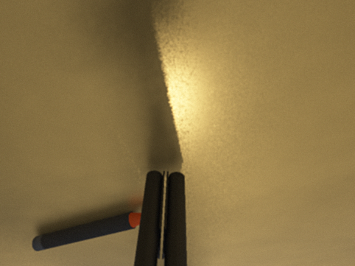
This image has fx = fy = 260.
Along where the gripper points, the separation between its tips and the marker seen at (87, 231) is 0.8cm.
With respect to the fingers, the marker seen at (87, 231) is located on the left.
